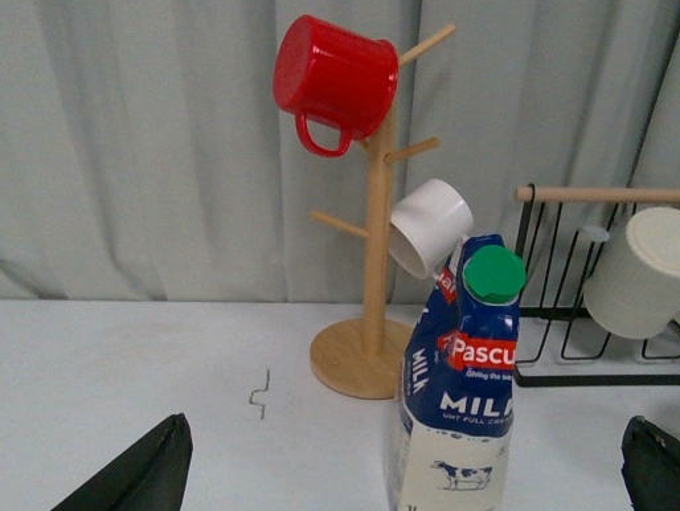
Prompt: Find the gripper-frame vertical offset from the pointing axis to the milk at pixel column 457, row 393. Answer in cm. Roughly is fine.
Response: 11 centimeters down.

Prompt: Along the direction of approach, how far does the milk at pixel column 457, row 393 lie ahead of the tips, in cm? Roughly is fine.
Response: 15 centimeters.

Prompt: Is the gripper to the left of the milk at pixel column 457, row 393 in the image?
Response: Yes.

